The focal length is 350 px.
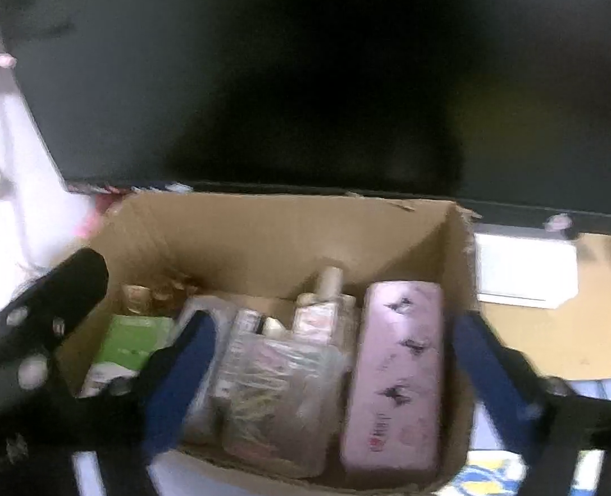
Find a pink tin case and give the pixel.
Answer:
(395, 377)

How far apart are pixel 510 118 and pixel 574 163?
60mm

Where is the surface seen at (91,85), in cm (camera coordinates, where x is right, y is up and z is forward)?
(-19.7, 14.0, 24.4)

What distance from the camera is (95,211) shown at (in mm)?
435

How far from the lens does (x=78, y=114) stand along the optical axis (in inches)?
10.79

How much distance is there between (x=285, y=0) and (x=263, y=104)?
0.241ft

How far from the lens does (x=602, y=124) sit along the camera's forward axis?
0.15m

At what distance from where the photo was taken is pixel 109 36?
202 mm

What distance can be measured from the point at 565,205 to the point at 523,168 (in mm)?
50

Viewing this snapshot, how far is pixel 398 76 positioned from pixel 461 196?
97 mm

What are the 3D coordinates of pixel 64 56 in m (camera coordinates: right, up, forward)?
(-0.229, 0.168, 0.225)

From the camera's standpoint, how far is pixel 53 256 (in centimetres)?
37.4

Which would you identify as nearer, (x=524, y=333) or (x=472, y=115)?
(x=472, y=115)

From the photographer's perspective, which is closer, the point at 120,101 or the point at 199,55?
the point at 199,55

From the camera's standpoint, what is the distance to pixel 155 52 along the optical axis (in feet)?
0.68

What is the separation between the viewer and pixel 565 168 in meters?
0.18

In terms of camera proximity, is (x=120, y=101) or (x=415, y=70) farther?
(x=120, y=101)

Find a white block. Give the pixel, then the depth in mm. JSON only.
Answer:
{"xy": [527, 270], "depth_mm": 255}

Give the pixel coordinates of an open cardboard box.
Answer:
(282, 237)

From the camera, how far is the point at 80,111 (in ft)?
0.89
